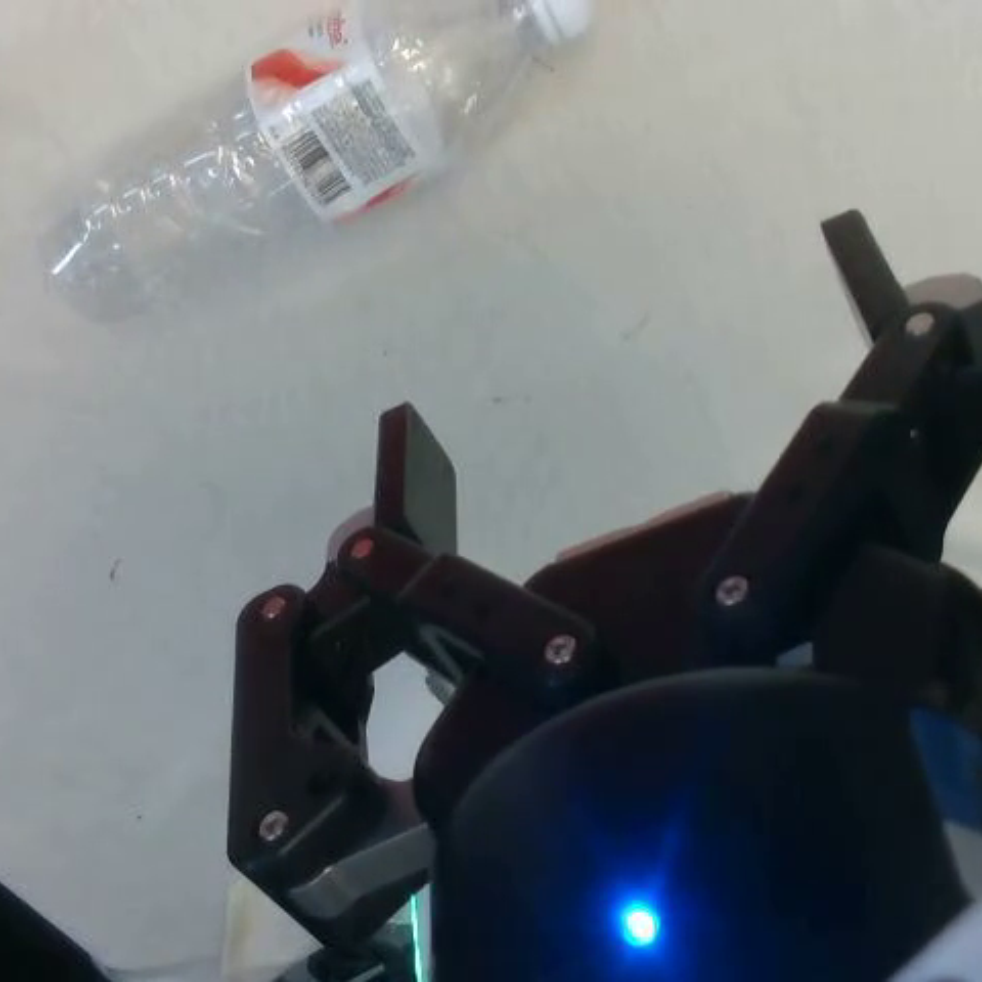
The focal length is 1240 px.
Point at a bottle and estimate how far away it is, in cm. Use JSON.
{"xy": [342, 117], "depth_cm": 44.3}
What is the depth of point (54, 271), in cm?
48.8
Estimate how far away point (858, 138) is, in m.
0.518
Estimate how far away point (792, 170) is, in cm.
52.6
